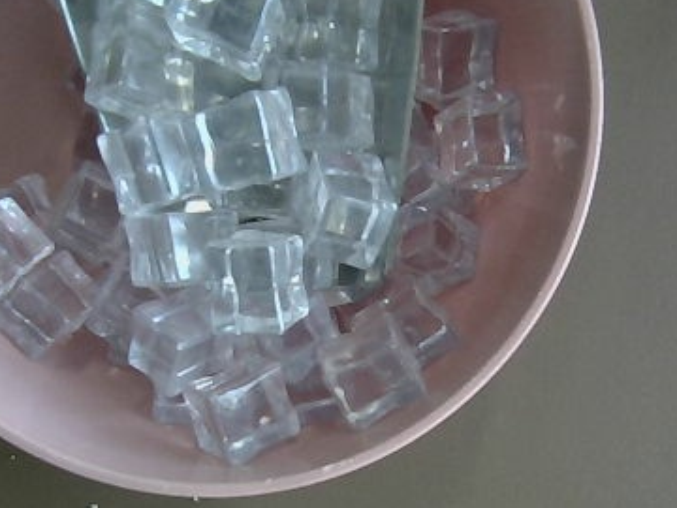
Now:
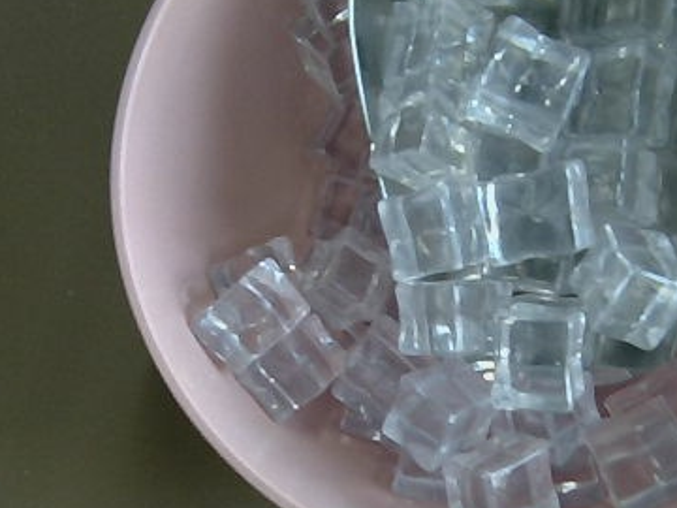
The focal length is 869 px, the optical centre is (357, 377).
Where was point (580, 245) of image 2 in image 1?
[282, 172]
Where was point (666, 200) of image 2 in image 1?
[380, 123]
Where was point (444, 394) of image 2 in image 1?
[183, 322]
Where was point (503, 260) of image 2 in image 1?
[221, 189]
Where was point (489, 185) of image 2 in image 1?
[200, 116]
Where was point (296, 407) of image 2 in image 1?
[50, 344]
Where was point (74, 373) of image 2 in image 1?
out of view
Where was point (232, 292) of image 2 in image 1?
out of view
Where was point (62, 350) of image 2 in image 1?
out of view
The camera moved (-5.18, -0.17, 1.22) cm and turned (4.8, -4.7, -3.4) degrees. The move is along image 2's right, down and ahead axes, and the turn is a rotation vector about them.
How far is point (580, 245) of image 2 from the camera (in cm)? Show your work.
Same point in image 1: (282, 172)
Lens distortion: small
Corrected for the turn = (282, 172) rotated by (-4.8, 4.7, 3.4) degrees = (364, 246)
Parallax in x = 364 - 580 = -216 px
Pixels from centre = 364 - 357 = 7 px
Depth = (focal length * move right - pixels from centre * move ahead) / parallax = (869 * (-5.18) - 7 * 1.22) / (-216) = (-4501.42 - 8.54) / (-216) = -4509.96 / (-216) = 20.9 cm
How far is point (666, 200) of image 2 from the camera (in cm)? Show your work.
Same point in image 1: (380, 123)
Lens distortion: small
Corrected for the turn = (380, 123) rotated by (-4.8, 4.7, 3.4) degrees = (463, 203)
Parallax in x = 463 - 666 = -203 px
Pixels from centre = 463 - 357 = 106 px
Depth = (focal length * move right - pixels from centre * move ahead) / parallax = (869 * (-5.18) - 106 * 1.22) / (-203) = (-4501.42 - 129.32) / (-203) = -4630.74 / (-203) = 22.8 cm
